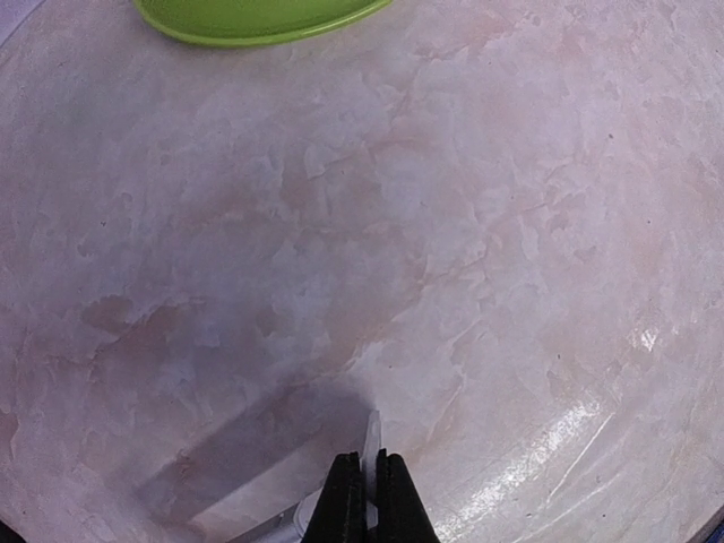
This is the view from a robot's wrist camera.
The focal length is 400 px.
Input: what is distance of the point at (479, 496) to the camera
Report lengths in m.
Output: The depth of the point at (479, 496) is 0.147 meters.
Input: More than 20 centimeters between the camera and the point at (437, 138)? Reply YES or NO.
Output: NO
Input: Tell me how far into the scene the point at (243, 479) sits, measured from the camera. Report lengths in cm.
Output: The point at (243, 479) has a depth from the camera of 14.5 centimeters.
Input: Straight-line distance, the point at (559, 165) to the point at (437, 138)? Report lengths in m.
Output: The distance separating the point at (559, 165) and the point at (437, 138) is roughly 0.055 meters.
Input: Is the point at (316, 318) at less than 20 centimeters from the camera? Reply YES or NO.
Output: YES
